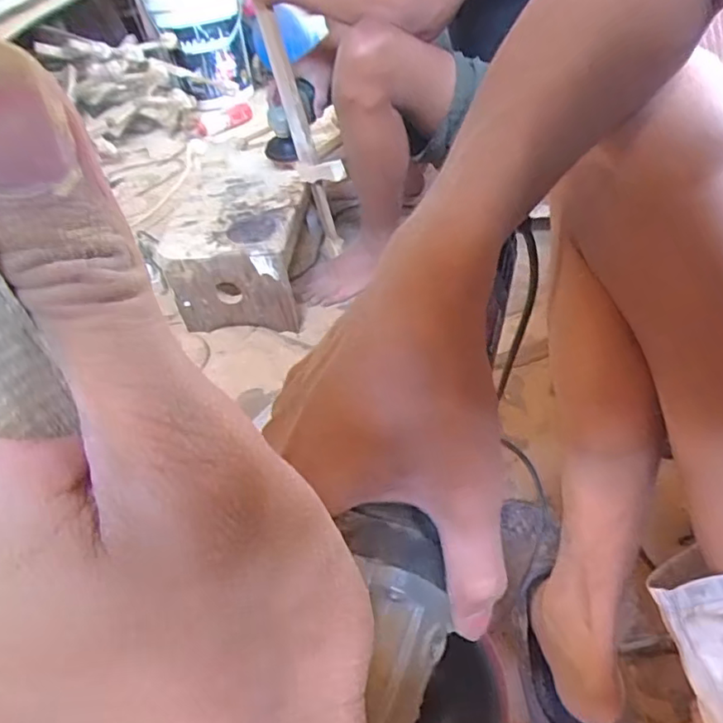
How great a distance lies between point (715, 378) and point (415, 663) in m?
0.262

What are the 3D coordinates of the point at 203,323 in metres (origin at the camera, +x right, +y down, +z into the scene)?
(-0.303, -0.072, 1.096)

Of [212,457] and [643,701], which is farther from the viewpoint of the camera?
[643,701]

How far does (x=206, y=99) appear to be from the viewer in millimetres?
2018

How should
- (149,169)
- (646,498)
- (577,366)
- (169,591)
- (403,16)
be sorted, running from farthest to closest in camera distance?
1. (149,169)
2. (403,16)
3. (646,498)
4. (577,366)
5. (169,591)

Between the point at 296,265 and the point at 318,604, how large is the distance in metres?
1.232

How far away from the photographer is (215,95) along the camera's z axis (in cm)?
201.9

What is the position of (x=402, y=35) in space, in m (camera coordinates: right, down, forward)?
(0.060, -0.473, 0.834)

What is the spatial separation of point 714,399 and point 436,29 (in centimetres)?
72.2

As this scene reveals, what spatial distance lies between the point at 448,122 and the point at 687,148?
0.657 m

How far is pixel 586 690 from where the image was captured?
1.668ft

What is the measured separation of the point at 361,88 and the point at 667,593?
764mm

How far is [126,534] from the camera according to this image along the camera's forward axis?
76 millimetres

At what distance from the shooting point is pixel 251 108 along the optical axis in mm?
2028

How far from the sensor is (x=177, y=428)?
3.17 inches

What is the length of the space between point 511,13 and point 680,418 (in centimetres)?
77.7

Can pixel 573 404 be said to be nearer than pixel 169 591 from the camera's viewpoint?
No

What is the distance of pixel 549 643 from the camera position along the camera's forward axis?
1.755 ft

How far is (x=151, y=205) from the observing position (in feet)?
5.017

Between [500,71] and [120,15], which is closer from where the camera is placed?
[500,71]

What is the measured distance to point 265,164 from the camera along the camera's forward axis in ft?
3.890

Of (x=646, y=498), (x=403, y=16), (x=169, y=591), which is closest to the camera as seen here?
(x=169, y=591)

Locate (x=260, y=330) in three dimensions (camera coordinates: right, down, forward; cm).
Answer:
(-19.3, -5.9, 109.0)
